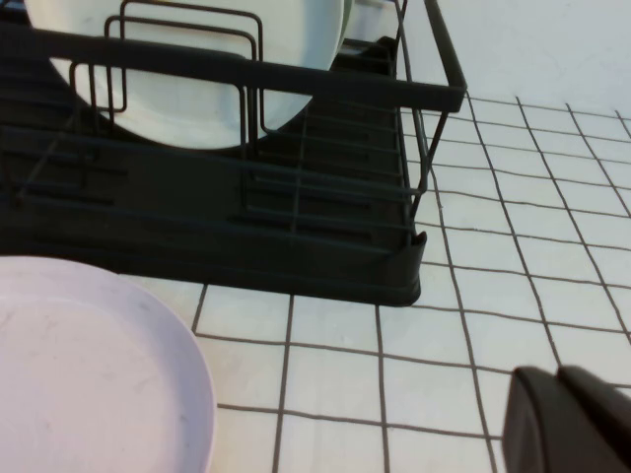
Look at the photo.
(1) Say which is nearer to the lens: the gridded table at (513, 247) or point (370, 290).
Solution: point (370, 290)
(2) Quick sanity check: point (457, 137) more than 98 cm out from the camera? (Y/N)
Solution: N
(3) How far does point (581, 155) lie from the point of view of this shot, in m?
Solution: about 0.50 m
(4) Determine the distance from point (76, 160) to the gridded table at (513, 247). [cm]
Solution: about 29 cm
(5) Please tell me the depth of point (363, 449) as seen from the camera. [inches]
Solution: about 11 in
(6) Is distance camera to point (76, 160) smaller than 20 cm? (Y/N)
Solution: N
